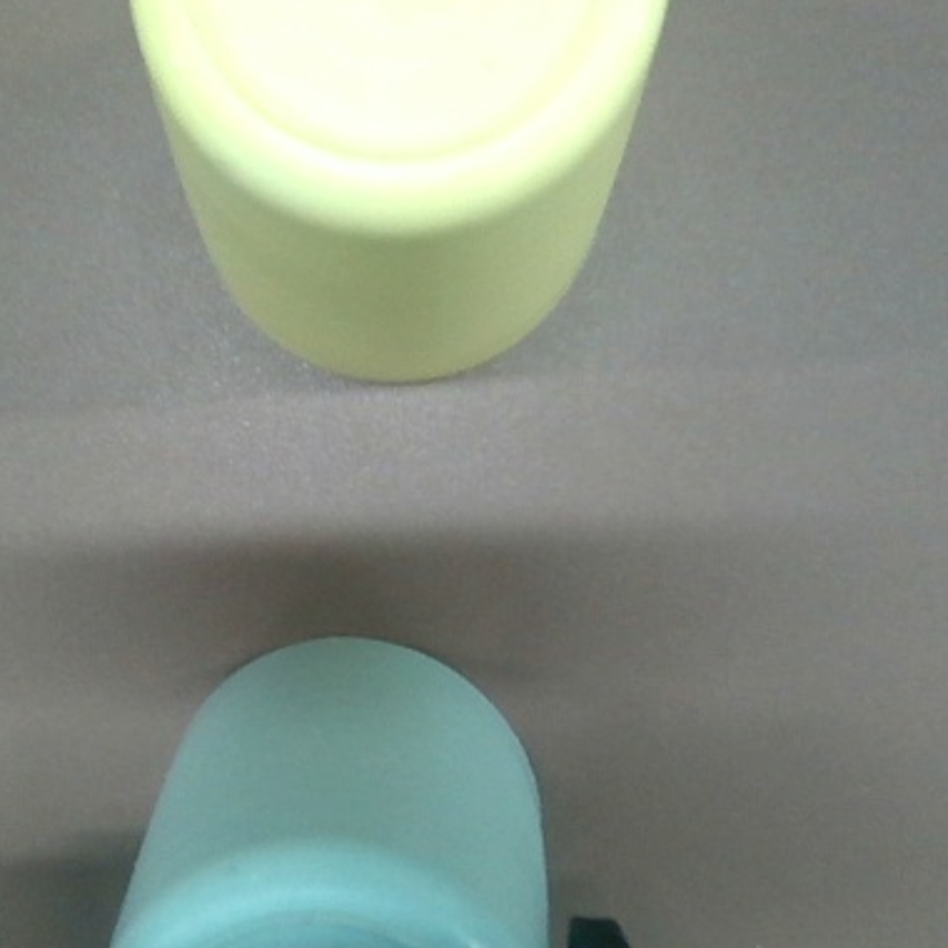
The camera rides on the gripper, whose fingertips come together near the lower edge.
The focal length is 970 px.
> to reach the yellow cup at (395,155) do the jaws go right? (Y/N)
Y
